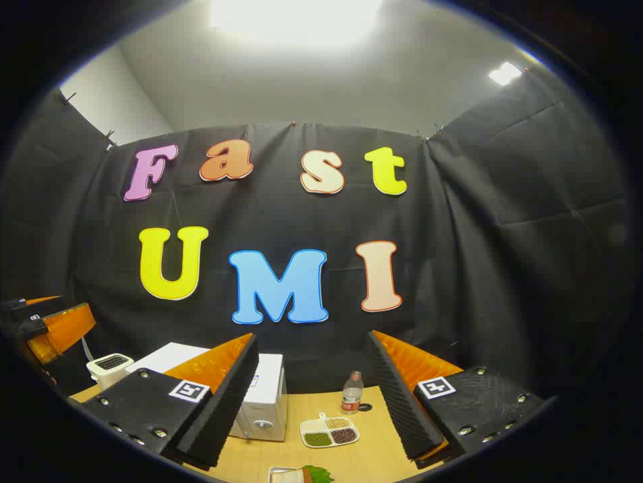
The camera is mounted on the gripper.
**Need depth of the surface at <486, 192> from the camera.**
Its depth is about 66 centimetres.

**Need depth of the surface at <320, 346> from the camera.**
Its depth is about 70 centimetres.

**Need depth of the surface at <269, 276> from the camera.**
Its depth is about 73 centimetres.

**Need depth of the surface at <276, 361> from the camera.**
Its depth is about 55 centimetres.

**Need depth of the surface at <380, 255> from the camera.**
Its depth is about 81 centimetres.

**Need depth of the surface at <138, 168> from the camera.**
Its depth is about 66 centimetres.

